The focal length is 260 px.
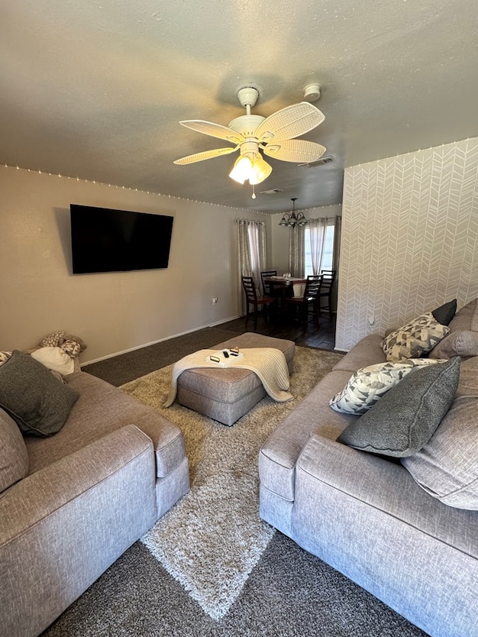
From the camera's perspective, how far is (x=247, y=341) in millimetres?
2915

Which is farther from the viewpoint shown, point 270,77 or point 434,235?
point 434,235

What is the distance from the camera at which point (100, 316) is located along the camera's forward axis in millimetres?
3657

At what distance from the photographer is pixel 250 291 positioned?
19.1ft

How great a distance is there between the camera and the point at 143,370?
3.28m

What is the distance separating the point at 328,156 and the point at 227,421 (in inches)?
114

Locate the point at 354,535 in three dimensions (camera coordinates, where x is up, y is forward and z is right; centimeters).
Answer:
(-80, 96, 42)

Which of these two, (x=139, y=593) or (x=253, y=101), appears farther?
(x=253, y=101)

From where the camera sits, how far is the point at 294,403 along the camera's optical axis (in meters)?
2.42

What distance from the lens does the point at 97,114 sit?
1.88 m

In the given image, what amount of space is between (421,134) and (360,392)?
257 centimetres

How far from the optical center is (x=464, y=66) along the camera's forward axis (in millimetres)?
1496

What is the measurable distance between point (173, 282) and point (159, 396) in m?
2.35

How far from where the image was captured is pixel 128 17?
1.16m

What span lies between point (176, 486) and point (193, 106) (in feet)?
7.94

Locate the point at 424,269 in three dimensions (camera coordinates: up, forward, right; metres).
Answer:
(0.57, 3.06, 2.16)

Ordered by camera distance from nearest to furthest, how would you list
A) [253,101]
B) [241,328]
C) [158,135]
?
[253,101] → [158,135] → [241,328]

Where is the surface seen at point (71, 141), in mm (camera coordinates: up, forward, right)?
(1514, 2268, -1437)

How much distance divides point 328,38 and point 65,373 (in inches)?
132

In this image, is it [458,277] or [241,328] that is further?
[241,328]

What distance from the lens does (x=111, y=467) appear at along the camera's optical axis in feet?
3.58

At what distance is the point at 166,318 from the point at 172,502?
331 centimetres

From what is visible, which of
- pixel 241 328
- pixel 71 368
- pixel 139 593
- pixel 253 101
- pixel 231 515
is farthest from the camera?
pixel 241 328
